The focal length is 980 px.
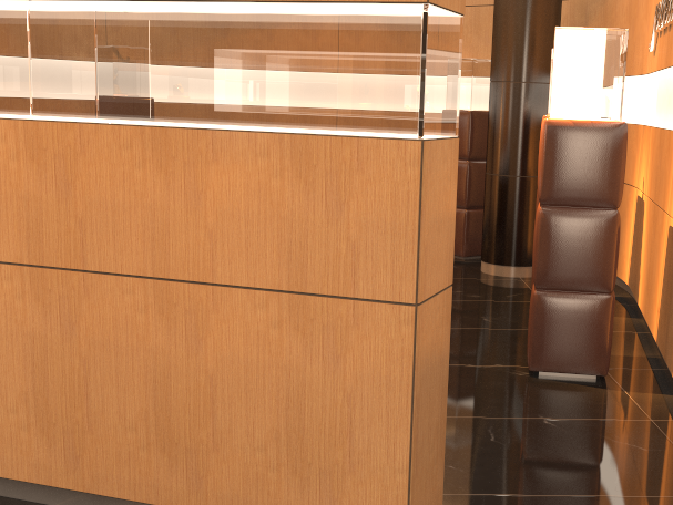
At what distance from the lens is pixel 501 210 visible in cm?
896

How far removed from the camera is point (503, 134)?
886cm

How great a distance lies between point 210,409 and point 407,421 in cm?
72

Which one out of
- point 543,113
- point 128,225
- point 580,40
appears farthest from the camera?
point 543,113

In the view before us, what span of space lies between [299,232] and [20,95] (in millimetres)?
1138

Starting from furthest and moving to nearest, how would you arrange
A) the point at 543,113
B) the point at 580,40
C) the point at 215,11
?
the point at 543,113, the point at 580,40, the point at 215,11

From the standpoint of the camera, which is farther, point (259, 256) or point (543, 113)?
point (543, 113)

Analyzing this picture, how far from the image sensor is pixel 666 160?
20.4 ft

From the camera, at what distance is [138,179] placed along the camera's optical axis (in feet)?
11.2

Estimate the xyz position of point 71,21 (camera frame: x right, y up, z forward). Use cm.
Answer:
(-88, 77, 343)

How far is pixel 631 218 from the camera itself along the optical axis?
8147mm

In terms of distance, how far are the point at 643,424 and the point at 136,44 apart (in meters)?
3.08

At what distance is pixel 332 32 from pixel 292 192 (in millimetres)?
515

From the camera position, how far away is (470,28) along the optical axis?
34.9ft

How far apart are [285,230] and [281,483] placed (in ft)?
2.85

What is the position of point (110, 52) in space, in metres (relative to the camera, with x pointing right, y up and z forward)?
(-0.75, 0.66, 3.38)

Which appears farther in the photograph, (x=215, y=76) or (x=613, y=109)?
(x=613, y=109)

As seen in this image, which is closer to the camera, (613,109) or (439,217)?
(439,217)

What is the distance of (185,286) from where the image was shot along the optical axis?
11.1 ft

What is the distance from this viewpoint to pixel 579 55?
5.39 m

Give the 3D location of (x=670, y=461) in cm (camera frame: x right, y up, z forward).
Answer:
(151, -95, 433)

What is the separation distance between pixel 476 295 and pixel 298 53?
524cm

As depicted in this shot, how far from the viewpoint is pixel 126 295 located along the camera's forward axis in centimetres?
348
